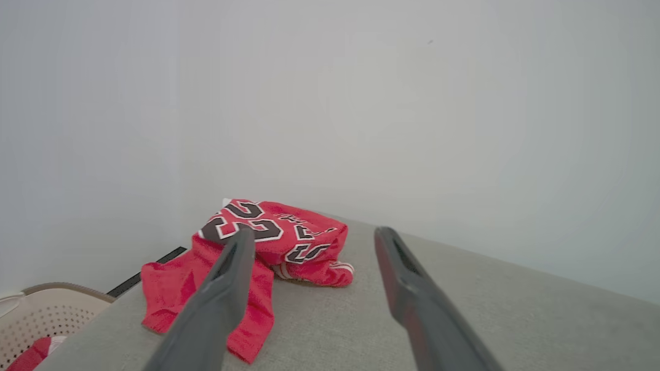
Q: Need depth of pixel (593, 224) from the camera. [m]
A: 0.612 m
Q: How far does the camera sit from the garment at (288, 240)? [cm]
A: 31.2 cm
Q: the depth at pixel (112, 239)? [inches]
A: 26.8 in
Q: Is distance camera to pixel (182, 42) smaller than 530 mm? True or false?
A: false
